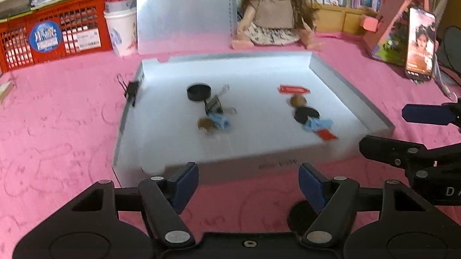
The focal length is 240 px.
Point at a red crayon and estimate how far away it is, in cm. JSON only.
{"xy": [293, 89], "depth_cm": 35.8}
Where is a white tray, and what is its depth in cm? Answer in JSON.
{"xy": [349, 95], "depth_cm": 33.8}
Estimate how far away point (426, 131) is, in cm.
31.1
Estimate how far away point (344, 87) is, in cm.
34.8
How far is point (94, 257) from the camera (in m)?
0.04
